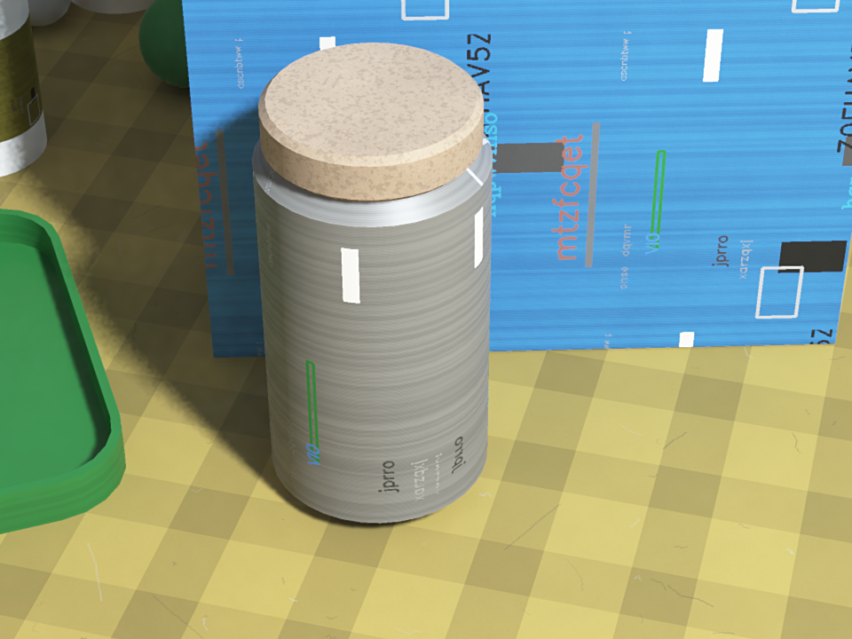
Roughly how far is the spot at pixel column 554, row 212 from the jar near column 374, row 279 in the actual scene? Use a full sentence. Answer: The actual distance between the spot at pixel column 554, row 212 and the jar near column 374, row 279 is close to 11.4 cm.
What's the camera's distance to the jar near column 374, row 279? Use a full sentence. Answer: From the lens, the jar near column 374, row 279 is about 58.3 cm away.
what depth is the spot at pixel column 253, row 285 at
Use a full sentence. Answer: Measured from the camera, the spot at pixel column 253, row 285 is 69.4 cm away.
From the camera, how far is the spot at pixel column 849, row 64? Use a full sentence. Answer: The depth of the spot at pixel column 849, row 64 is 64.7 cm.
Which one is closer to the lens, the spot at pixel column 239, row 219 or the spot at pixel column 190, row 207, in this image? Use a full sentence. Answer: Between the spot at pixel column 239, row 219 and the spot at pixel column 190, row 207, the one more in the foreground is the spot at pixel column 239, row 219.
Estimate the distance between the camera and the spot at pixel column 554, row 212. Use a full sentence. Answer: From the lens, the spot at pixel column 554, row 212 is about 67.9 cm away.
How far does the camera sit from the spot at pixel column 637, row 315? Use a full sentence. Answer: Looking through the camera, the spot at pixel column 637, row 315 is about 70.6 cm away.
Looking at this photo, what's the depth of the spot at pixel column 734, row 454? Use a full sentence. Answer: Measured from the camera, the spot at pixel column 734, row 454 is 67.3 cm away.
